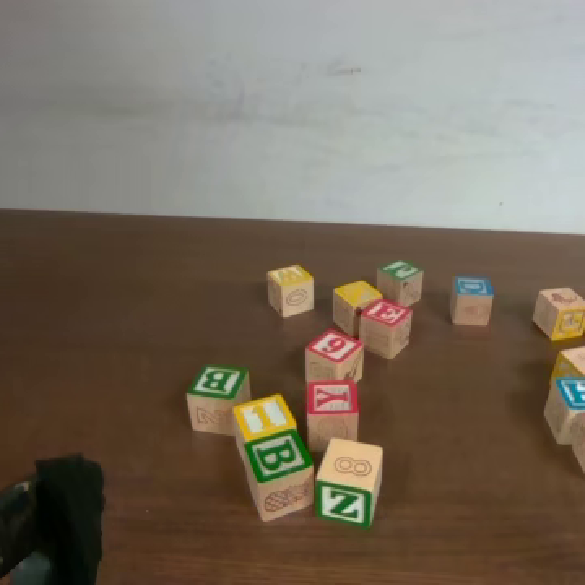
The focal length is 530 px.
- How would the gripper need to translate, in its own coordinates, for its tips to touch the green block at <345, 502>?
- Along the gripper's own axes, the green block at <345, 502> is offset from the fingertips by 0.8 centimetres to the left, 14.3 centimetres down and 12.5 centimetres forward.
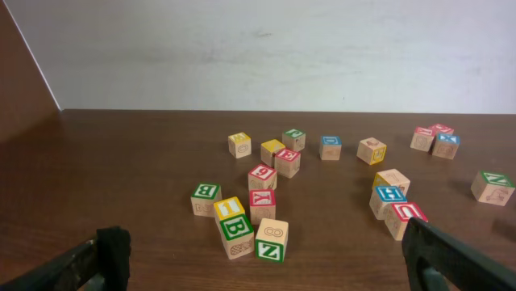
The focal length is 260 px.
- How would the gripper need to translate, in its own coordinates, for its tips to touch the green block at <269, 250>?
- Along the gripper's own axes, the green block at <269, 250> is offset from the fingertips by 1.2 centimetres to the right, 14.2 centimetres down and 12.4 centimetres forward.
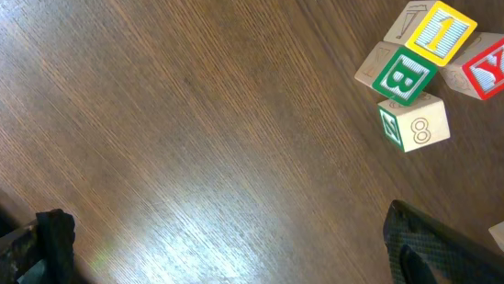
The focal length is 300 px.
- How would the gripper need to translate, in its own coordinates, for its tips to touch the green block at <408, 73>?
- Along the gripper's own axes, the green block at <408, 73> is offset from the fingertips by 11.9 centimetres to the right, 1.6 centimetres up and 11.0 centimetres forward.
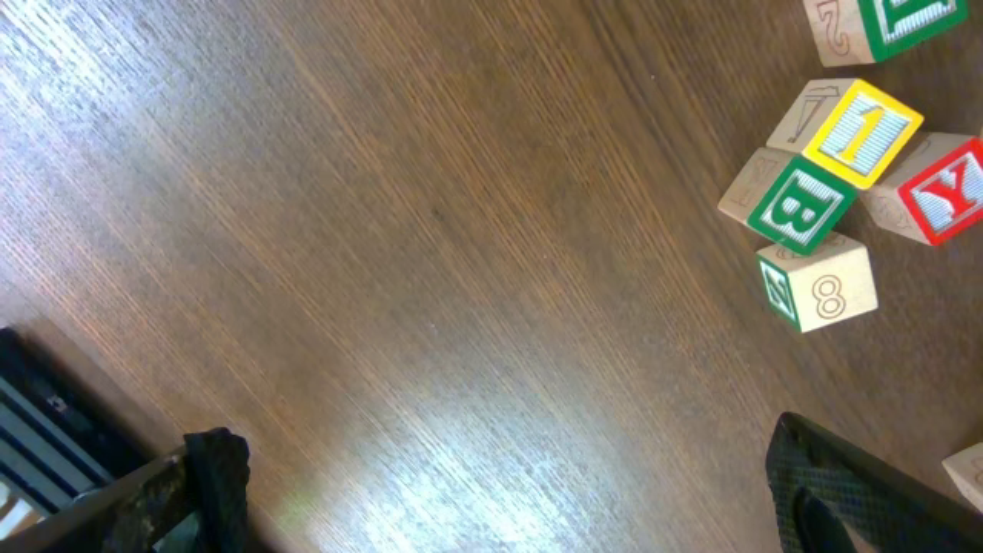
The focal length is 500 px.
- How would the gripper need to translate, in its own coordinates, for its tips to touch the green block at <807, 200>?
- Along the gripper's own axes, the green block at <807, 200> is offset from the fingertips by 12.0 centimetres to the right, 1.6 centimetres up and 11.0 centimetres forward.
